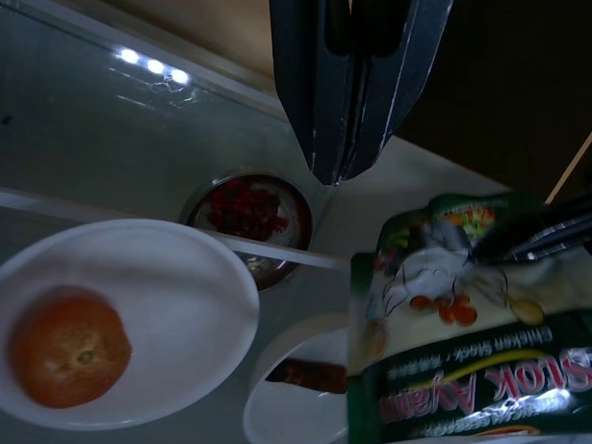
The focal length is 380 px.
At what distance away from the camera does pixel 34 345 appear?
197 millimetres

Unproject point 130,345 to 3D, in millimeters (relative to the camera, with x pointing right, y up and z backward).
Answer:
(-101, -75, -232)

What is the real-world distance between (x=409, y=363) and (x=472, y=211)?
10.5 centimetres

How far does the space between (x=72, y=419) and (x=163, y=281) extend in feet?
0.29

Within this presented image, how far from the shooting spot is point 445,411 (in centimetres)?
18.6

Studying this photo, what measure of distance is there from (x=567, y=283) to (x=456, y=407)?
0.291 ft

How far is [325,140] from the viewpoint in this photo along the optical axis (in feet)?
0.28

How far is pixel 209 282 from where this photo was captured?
240mm

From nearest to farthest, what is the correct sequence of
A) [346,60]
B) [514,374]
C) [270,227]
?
1. [346,60]
2. [514,374]
3. [270,227]

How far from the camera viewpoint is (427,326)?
0.21m

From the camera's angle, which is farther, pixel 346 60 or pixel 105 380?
pixel 105 380

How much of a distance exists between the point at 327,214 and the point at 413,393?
13.76 inches

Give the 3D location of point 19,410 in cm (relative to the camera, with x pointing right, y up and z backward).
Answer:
(-13.9, -9.5, -19.1)

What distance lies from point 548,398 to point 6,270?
0.869 feet

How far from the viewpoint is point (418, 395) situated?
196mm

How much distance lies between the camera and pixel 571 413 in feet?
0.56

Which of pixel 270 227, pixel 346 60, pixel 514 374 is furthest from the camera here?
pixel 270 227

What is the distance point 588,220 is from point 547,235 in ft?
0.07

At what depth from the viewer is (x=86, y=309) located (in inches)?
8.45

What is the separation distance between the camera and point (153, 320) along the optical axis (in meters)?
0.24

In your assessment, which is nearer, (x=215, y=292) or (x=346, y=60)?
(x=346, y=60)

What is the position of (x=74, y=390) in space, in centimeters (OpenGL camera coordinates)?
(-12.0, -9.2, -20.7)
